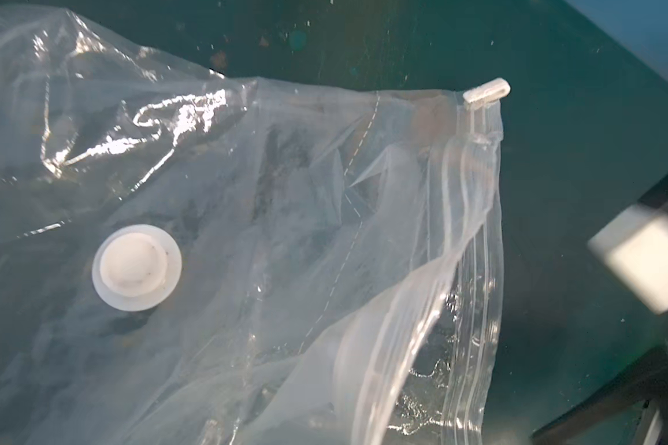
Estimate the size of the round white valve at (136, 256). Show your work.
Real size ~ 5.3 cm
Edge pixels: (136, 224), (136, 311)
Size in the image = 311 - 224 = 87 px
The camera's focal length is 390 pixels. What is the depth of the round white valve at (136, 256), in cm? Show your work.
Distance = focal length * real size / size in the image = 390 * 5.3 / 87 = 23.8 cm
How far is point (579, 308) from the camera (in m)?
0.309
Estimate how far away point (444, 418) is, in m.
0.267
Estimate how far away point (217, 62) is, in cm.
30.1
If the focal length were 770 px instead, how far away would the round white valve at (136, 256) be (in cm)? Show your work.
Distance = focal length * real size / size in the image = 770 * 5.3 / 87 = 46.9 cm
